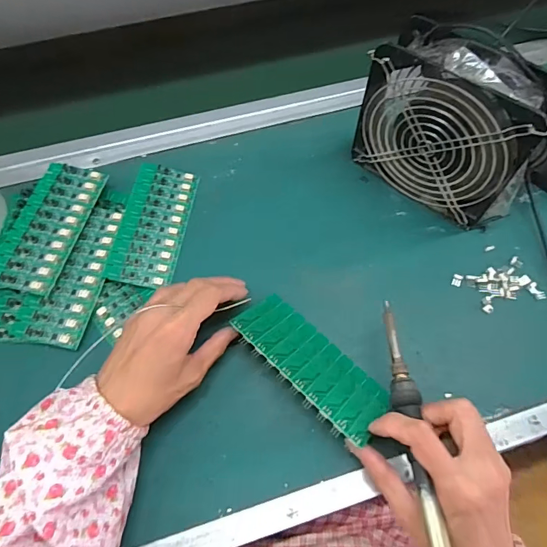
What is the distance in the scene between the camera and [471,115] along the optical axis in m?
0.336

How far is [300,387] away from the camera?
334mm

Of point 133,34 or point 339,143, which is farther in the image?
point 133,34

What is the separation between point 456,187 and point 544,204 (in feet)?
0.381

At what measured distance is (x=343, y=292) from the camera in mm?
411

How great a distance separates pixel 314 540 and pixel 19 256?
0.394 metres

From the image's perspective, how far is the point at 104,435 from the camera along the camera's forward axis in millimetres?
283

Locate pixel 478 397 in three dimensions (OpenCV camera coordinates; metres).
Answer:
(0.169, 0.102, 0.359)

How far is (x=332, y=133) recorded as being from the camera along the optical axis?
478 mm

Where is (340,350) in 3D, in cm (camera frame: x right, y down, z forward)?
(5.8, 6.6, 37.6)

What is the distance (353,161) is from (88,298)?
0.310 m

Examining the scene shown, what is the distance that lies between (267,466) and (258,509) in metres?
0.029

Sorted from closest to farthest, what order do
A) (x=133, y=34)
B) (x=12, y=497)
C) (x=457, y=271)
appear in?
(x=12, y=497), (x=457, y=271), (x=133, y=34)

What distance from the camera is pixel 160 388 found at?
0.302m

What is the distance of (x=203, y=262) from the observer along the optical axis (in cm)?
41.8

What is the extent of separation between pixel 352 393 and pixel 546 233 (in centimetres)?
25.9

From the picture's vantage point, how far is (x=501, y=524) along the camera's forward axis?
29.2 centimetres

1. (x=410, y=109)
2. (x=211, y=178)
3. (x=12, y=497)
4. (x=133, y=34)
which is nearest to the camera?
(x=12, y=497)

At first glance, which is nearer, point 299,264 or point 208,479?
point 208,479

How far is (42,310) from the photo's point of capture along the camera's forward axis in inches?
14.93

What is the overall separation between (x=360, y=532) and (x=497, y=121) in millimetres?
405

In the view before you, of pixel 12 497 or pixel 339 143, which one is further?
pixel 339 143

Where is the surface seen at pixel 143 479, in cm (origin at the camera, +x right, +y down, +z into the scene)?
(-9.7, 15.2, 32.3)
